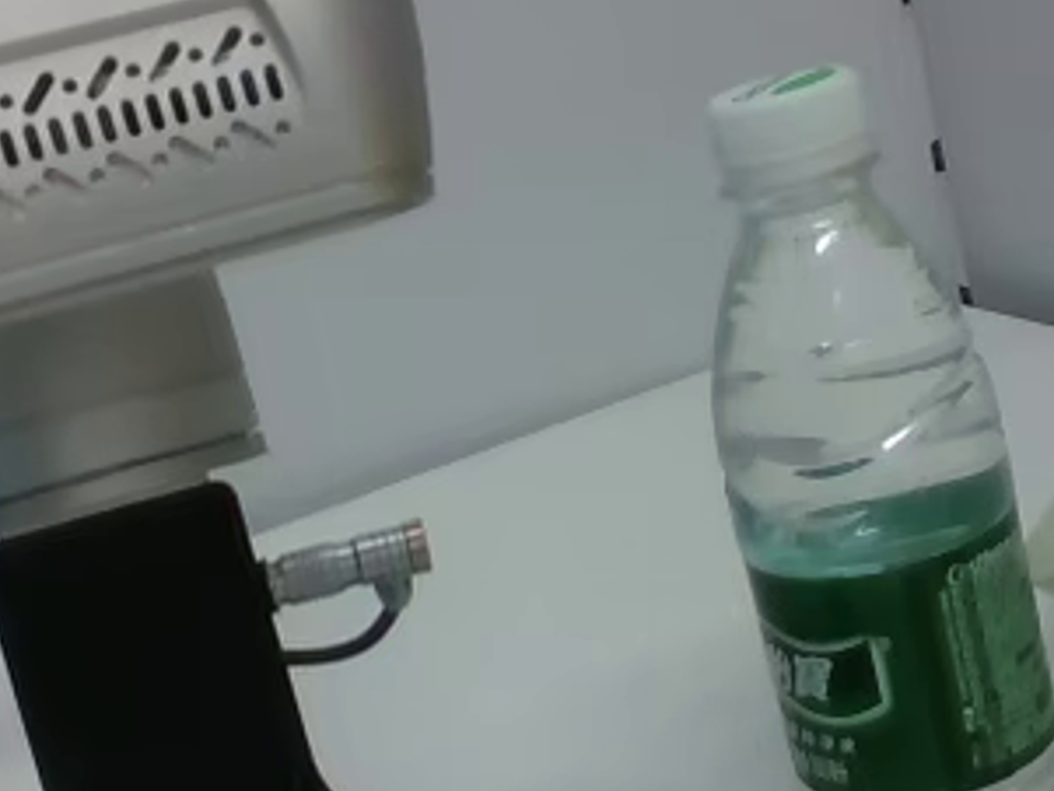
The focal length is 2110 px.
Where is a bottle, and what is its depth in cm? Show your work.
Pixel: (859, 432)
Endpoints: (737, 518), (1007, 460)
Size in the image = √((1007 − 737)² + (518 − 460)²) = 276 px
Actual size ≈ 5.7 cm
Distance from the camera = focal length × actual size ÷ size in the image = 2110 × 5.7 ÷ 276 = 43.6 cm
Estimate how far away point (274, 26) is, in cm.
27.6
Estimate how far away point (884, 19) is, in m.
0.89
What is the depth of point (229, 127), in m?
0.28
